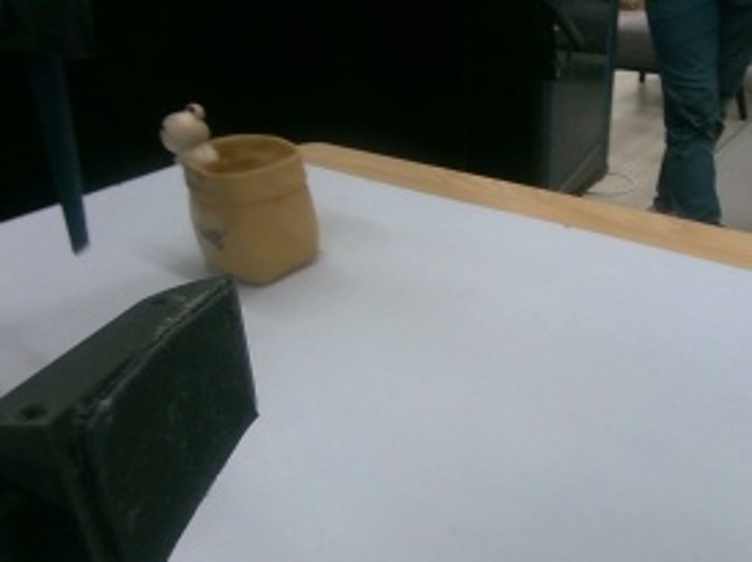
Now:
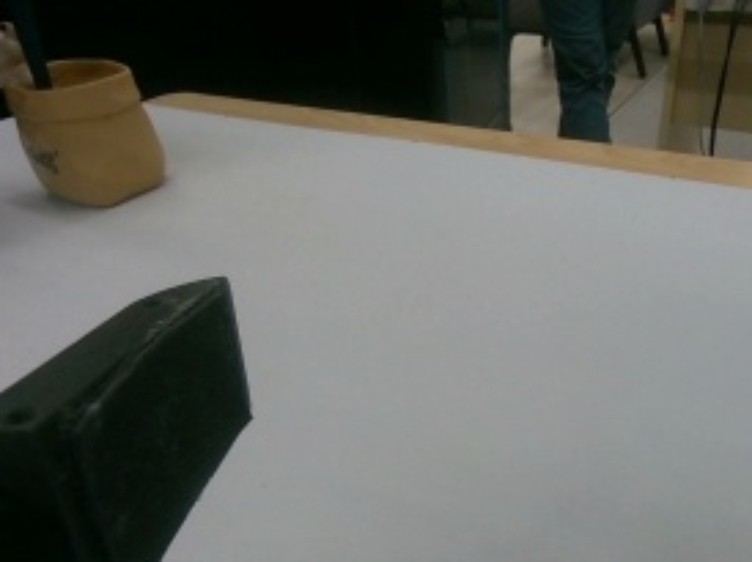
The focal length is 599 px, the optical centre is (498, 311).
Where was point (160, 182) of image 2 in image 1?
[313, 258]
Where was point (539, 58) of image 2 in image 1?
[636, 94]
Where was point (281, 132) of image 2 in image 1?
[424, 204]
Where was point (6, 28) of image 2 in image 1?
[195, 111]
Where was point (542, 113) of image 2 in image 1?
[638, 151]
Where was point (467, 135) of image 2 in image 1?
[611, 215]
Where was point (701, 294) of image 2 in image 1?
out of view
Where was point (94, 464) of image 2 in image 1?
on the gripper
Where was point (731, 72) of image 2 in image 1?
out of view
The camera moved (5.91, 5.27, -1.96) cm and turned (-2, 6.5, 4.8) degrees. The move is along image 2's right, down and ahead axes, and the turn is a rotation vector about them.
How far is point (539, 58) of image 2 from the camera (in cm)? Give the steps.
Match in image 1: (636, 94)
Lens distortion: small
With the camera's turn undone = (636, 94) rotated by (2, -6.5, -4.8) degrees = (548, 66)
Disparity in x = 548 − 539 = 9 px, too small to triangulate
Depth ≈ 344.4 cm
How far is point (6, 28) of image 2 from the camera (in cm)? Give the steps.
Match in image 1: (195, 111)
Lens distortion: small
With the camera's turn undone = (195, 111) rotated by (2, -6.5, -4.8) degrees = (81, 104)
Disparity in y = 104 − 28 = 76 px
Pixels from centre = 104 − 311 = -207 px
Depth = (focal length × move down − pixels from centre × move ahead) ÷ disparity = (599 × 5.27 − (-207) × (-1.96)) ÷ 76 = (3156.73 − 405.72) ÷ 76 = 2751.01 ÷ 76 = 36.2 cm
